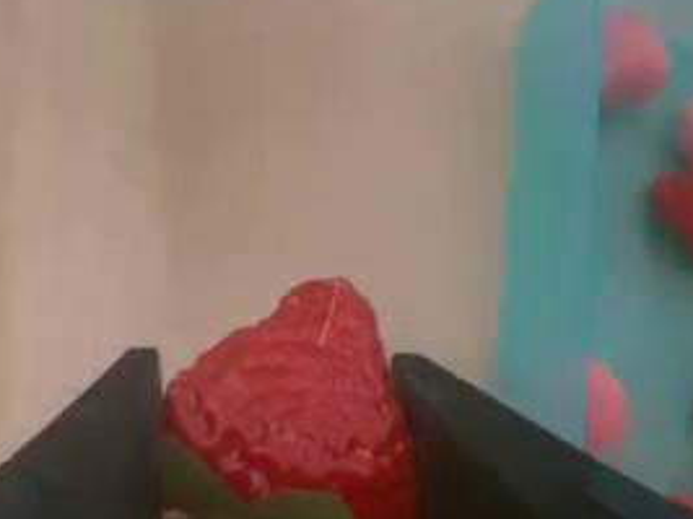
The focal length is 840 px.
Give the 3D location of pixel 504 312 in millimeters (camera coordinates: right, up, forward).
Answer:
(47, -16, 270)

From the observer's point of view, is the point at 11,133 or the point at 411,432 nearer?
the point at 411,432

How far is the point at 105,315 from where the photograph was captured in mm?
236

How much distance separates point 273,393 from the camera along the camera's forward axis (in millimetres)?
91

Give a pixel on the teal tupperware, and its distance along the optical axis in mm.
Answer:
(551, 265), 282 mm

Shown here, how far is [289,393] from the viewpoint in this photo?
0.09 metres

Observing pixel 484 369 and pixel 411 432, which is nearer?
pixel 411 432

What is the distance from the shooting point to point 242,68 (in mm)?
283

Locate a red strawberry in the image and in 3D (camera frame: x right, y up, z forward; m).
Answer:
(291, 416), at (-0.006, -0.017, 0.090)

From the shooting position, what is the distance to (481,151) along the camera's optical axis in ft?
0.96

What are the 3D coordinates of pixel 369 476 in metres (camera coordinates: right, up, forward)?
(0.002, -0.022, 0.088)

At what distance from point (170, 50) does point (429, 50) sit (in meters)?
0.09

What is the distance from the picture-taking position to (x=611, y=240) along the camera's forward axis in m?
0.29

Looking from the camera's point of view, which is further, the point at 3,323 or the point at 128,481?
the point at 3,323

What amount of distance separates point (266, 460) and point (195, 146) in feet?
0.63

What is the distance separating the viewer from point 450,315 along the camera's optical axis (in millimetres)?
265

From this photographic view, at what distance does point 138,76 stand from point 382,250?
0.10 m

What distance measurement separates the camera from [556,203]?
293 millimetres

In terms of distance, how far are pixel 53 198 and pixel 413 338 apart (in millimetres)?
117
